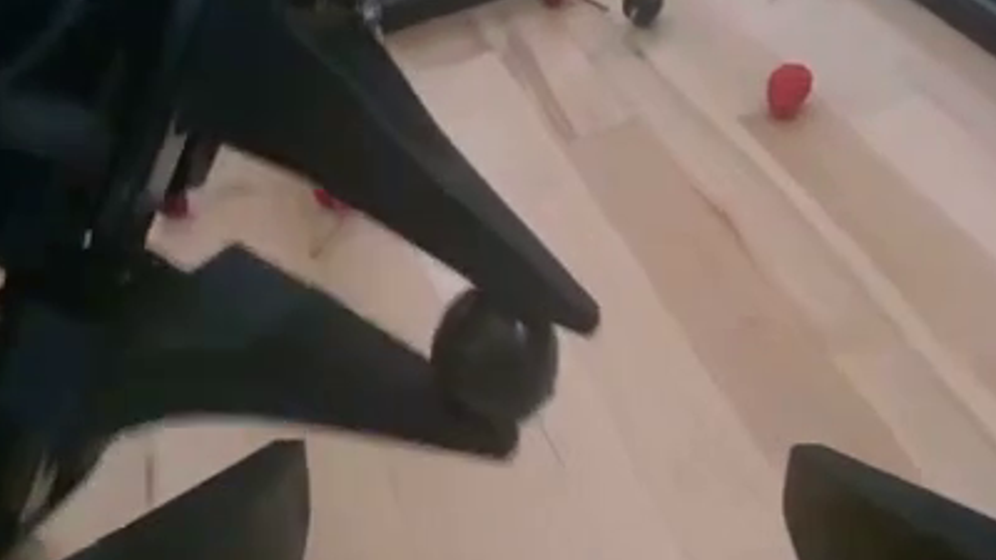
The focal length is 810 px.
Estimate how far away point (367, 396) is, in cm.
15.2
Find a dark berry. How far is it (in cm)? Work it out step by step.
Location: (489, 359)
Opposite edges: (437, 336), (550, 388)
Apparent span = √((550 - 437)² + (388 - 336)²) = 124 px
Real span ≈ 2.3 cm
Depth = focal length × real span / apparent span = 810 × 2.3 / 124 = 15.0 cm
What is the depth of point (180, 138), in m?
0.14
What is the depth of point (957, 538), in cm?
7.7
